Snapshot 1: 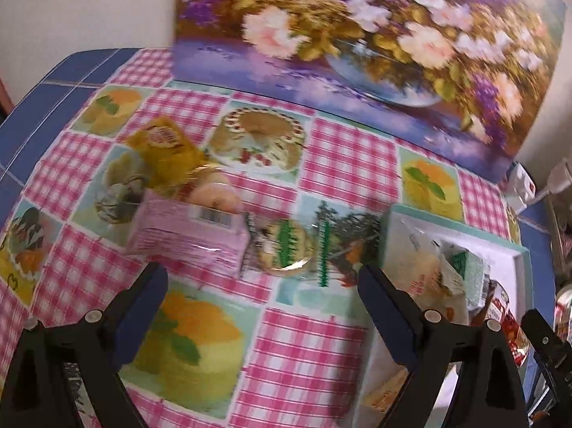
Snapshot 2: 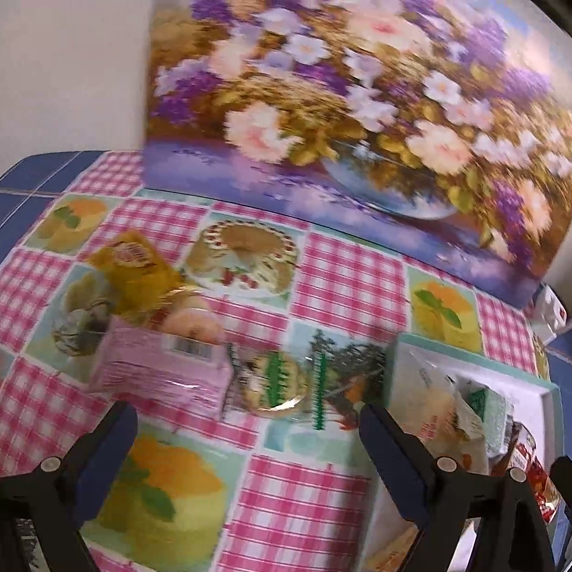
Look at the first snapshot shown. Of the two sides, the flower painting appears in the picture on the right.
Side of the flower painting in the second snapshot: right.
